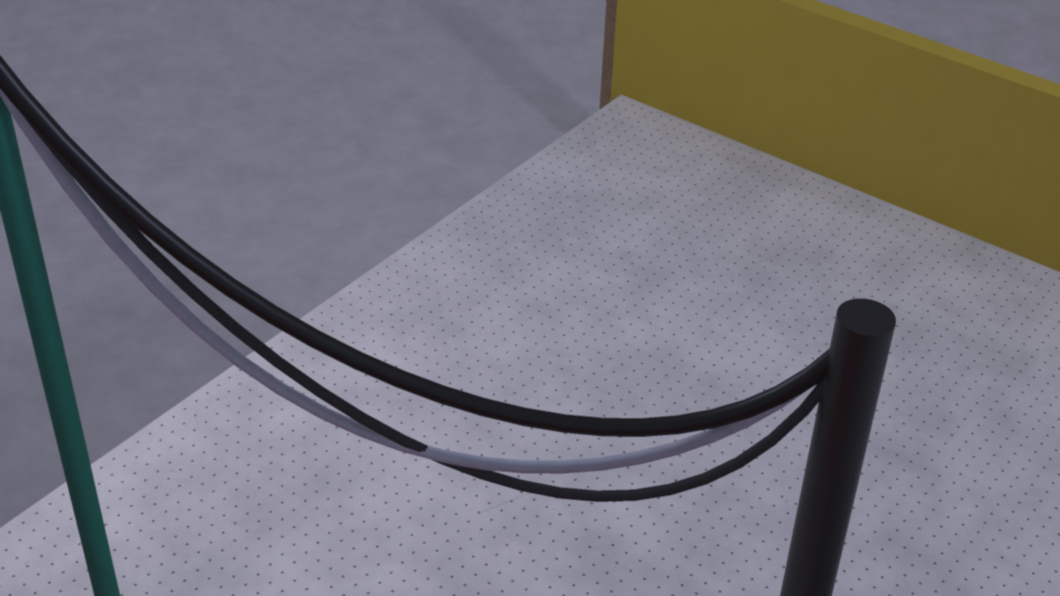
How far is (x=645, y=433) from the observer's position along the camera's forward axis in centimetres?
65.9

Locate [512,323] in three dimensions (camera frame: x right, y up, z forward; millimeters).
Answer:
(-14, -19, 1137)

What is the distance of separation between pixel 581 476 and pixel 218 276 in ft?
1.393

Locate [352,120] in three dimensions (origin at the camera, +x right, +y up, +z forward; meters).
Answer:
(-0.313, 0.313, 2.602)

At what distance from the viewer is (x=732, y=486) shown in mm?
1007

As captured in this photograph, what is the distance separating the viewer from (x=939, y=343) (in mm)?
1130

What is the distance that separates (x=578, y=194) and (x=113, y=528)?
0.503m

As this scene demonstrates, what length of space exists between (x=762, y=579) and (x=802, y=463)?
4.40 inches

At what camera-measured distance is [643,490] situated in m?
0.687

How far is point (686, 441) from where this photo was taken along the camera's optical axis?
2.172 ft

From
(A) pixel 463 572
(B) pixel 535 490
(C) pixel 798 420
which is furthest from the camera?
(A) pixel 463 572

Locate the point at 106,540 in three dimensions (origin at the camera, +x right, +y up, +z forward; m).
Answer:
(-0.223, -0.128, 0.776)

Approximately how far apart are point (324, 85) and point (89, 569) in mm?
1987

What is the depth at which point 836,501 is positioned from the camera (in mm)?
655

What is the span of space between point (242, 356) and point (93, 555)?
0.576 feet

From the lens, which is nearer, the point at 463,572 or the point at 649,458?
the point at 649,458

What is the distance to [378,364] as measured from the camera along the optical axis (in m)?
0.664

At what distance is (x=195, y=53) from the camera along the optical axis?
2.772m

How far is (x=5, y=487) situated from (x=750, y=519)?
1229 millimetres

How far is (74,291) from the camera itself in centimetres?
220.8

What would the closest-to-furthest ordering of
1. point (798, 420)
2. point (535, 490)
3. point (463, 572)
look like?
point (798, 420) < point (535, 490) < point (463, 572)

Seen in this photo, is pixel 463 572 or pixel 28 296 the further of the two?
pixel 463 572
